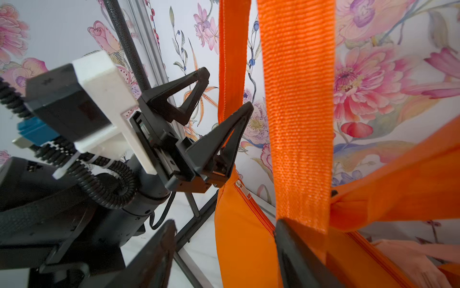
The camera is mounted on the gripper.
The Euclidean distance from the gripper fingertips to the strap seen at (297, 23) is 10.0 cm.
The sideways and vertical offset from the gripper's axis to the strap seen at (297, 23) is 2.6 cm to the right and 9.6 cm up.
